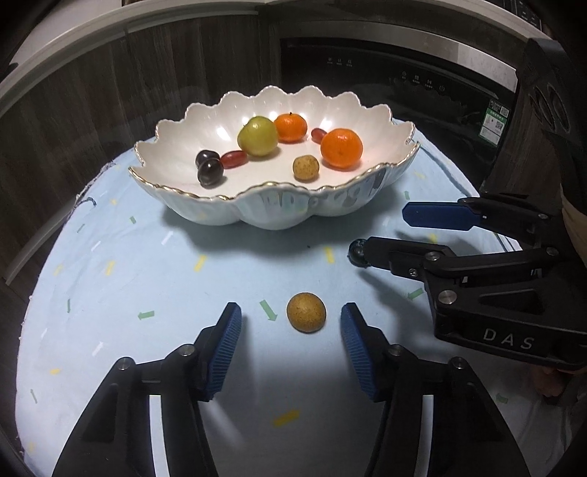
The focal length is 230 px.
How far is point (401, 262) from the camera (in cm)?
10.2
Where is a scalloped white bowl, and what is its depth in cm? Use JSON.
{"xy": [256, 217], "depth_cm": 12.9}
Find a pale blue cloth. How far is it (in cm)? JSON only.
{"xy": [121, 278], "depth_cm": 15.3}
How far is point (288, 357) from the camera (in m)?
0.119
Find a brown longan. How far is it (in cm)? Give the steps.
Location: (306, 312)
Edge pixels: (286, 312), (326, 312)
Span in pixels = 326 - 286 = 40 px
Actual span ≈ 2.2 cm
Distance = focal length · actual span / span in pixels = 230 · 2.2 / 40 = 12.7 cm
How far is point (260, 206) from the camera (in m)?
0.119
